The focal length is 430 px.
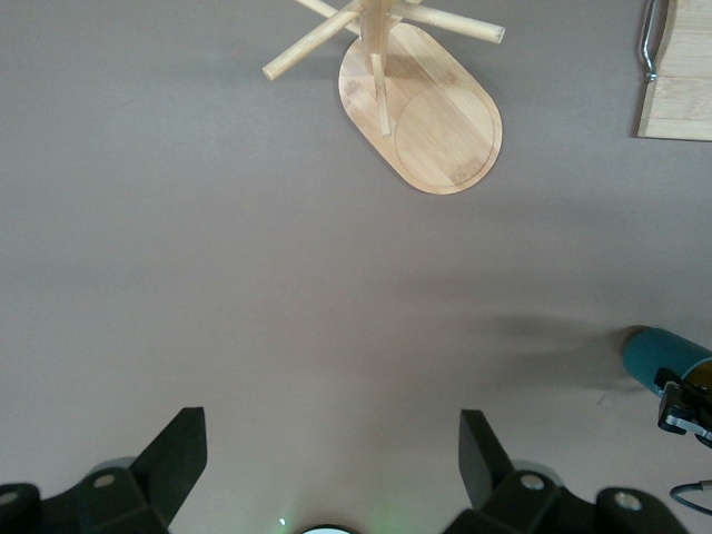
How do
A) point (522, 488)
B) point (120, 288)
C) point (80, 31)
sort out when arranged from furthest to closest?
point (120, 288)
point (80, 31)
point (522, 488)

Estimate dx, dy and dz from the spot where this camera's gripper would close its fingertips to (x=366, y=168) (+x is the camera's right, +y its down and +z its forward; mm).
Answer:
(19, -191, 375)

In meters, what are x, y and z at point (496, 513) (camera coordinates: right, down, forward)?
(0.029, 0.051, 0.090)

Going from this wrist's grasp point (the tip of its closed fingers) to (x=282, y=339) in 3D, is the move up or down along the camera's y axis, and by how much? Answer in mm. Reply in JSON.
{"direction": "down", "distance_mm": 33}

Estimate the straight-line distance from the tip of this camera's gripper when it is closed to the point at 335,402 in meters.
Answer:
0.48

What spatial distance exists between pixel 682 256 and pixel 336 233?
17.77 inches

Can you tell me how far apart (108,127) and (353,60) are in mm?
315

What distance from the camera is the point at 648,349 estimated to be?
1.781 feet

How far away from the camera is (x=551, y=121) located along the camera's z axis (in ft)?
1.70

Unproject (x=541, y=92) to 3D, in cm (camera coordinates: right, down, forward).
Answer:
(21.6, -21.3, 51.0)

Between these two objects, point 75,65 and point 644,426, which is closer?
point 75,65

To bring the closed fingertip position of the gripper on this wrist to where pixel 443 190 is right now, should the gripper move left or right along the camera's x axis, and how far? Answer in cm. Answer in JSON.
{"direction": "right", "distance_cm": 11.4}

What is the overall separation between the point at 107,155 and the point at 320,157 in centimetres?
27.2

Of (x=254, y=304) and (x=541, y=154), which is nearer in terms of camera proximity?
(x=541, y=154)

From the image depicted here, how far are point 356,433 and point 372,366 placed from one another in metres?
0.11

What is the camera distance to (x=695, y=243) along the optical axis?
551 mm

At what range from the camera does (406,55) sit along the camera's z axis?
49.4 cm

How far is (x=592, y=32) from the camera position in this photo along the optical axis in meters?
0.49

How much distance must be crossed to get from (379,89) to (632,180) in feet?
1.15

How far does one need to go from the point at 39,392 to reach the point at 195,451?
65.9 cm

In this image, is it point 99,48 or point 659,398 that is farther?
point 659,398

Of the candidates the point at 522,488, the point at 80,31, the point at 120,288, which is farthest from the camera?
the point at 120,288

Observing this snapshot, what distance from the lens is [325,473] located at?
658 millimetres

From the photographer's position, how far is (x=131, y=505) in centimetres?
9.2

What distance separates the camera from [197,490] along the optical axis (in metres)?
0.67

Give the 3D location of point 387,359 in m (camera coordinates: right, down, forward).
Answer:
(0.039, 0.124, 0.605)

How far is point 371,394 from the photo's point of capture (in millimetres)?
620
